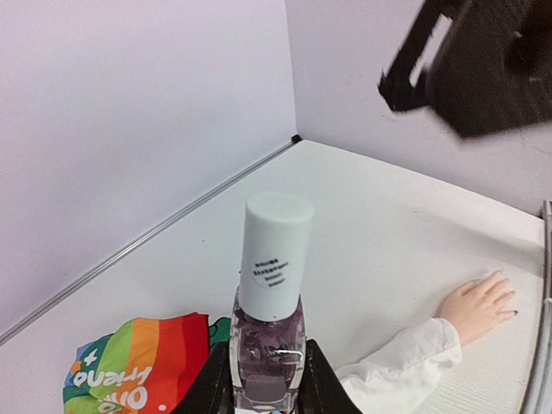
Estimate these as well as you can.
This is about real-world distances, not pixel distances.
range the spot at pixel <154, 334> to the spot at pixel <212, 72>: 0.542 m
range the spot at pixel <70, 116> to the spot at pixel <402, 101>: 0.519 m
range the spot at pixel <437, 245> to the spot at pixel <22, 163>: 0.748 m
